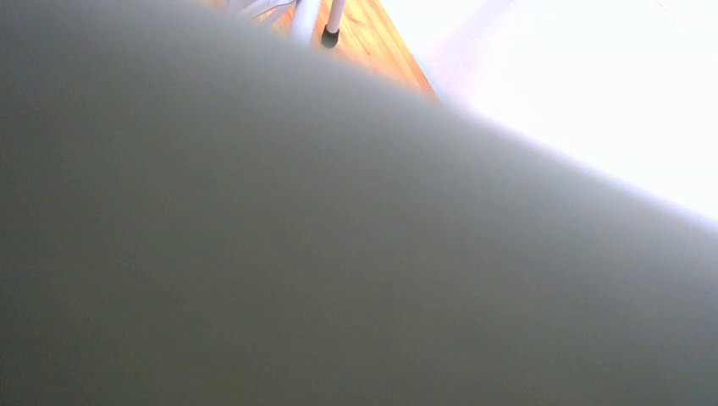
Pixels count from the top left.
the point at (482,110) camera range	48.0 cm
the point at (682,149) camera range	34.1 cm
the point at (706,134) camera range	32.8 cm
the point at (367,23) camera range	51.4 cm
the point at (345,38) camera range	46.6 cm
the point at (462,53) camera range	48.6 cm
